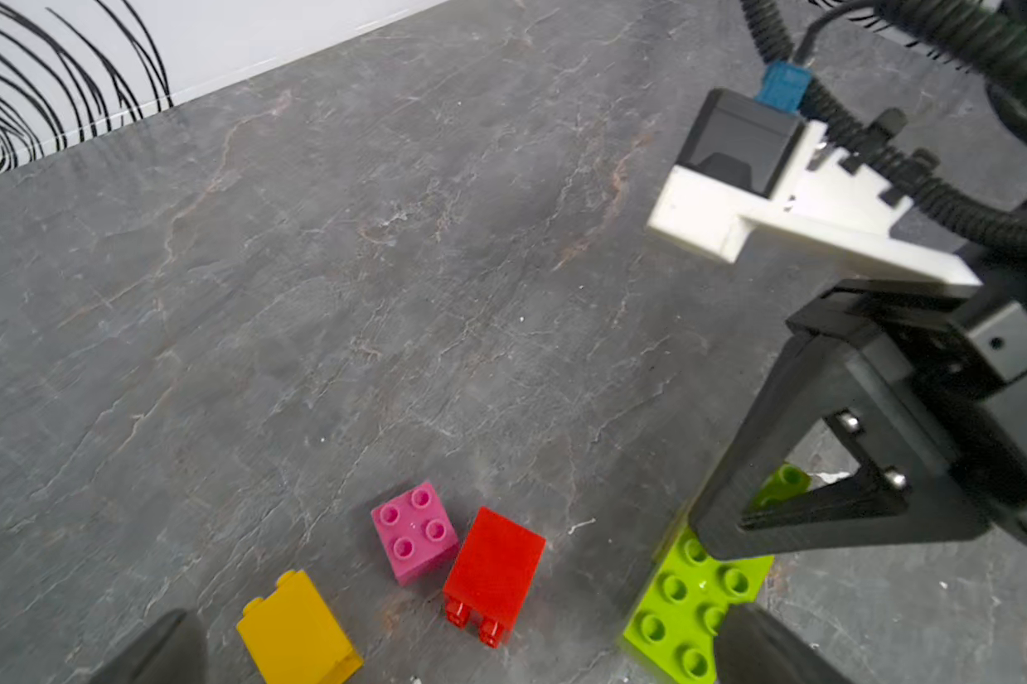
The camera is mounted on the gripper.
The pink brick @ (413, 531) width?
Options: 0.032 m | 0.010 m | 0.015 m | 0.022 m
0.032 m
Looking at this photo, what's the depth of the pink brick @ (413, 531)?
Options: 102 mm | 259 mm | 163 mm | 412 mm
259 mm
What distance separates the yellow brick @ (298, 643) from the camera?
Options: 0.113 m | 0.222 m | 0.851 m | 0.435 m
0.222 m
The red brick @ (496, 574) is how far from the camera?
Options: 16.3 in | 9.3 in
9.3 in
